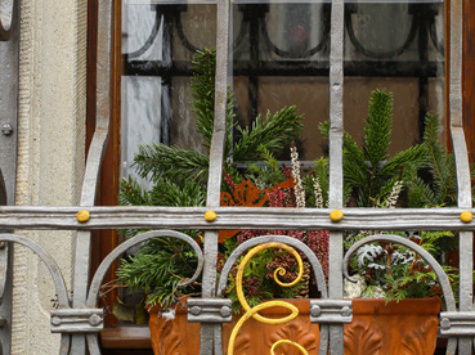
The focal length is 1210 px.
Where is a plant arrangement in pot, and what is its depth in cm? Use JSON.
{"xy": [283, 270], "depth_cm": 182.3}
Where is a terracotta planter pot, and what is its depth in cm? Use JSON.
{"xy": [366, 350], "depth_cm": 184.4}
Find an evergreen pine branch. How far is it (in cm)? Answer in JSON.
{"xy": [379, 127], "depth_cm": 193.5}
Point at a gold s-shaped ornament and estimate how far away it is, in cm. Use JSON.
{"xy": [270, 322], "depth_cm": 172.6}
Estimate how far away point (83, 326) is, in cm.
170.9
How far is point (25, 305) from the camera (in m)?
2.001
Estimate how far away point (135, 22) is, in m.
2.226
